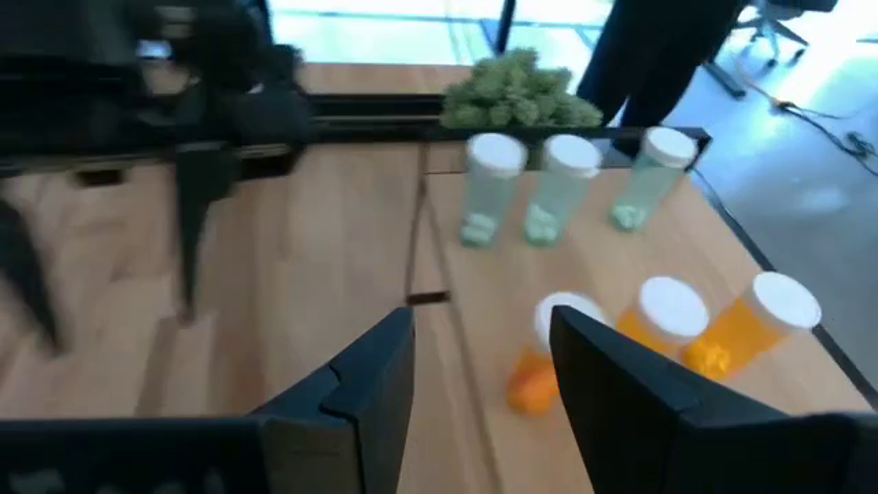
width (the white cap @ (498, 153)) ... 2.8 centimetres
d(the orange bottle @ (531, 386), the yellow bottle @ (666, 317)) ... 5.9 centimetres
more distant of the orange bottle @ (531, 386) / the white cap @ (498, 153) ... The white cap
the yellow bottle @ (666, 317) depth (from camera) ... 16.1 centimetres
